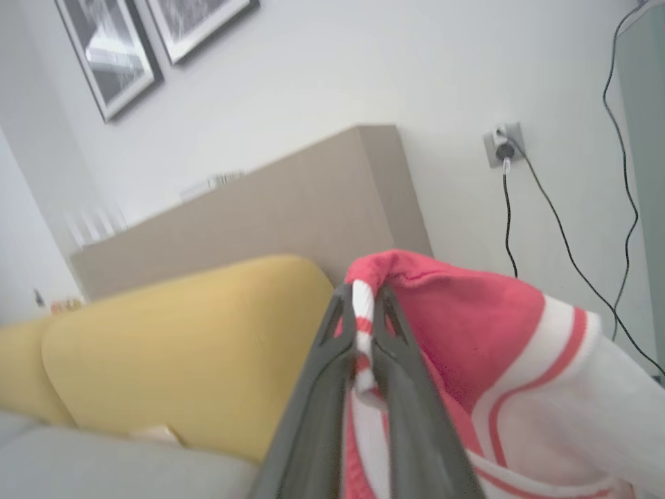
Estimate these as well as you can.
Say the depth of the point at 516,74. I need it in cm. 76.9
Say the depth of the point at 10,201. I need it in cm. 166.3
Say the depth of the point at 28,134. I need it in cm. 154.4
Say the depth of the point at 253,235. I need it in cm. 97.4
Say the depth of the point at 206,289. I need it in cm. 73.4
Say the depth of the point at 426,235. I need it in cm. 95.5
